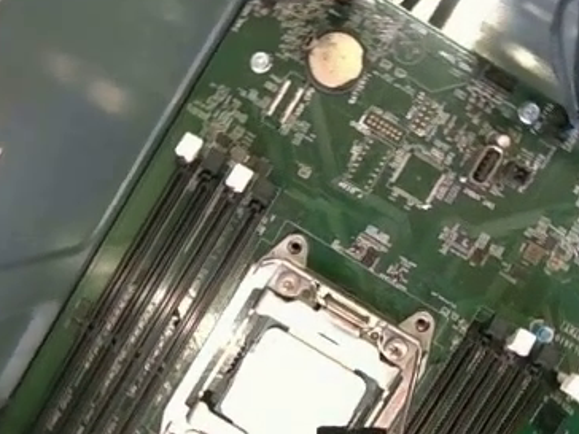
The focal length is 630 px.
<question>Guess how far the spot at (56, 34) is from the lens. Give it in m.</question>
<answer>0.130 m</answer>
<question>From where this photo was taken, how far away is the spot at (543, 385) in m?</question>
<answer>0.226 m</answer>
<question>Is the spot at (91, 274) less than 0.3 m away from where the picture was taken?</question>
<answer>yes</answer>
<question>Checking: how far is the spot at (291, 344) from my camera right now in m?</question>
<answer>0.230 m</answer>
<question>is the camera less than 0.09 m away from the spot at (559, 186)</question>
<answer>no</answer>
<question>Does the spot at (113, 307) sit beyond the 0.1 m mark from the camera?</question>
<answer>yes</answer>
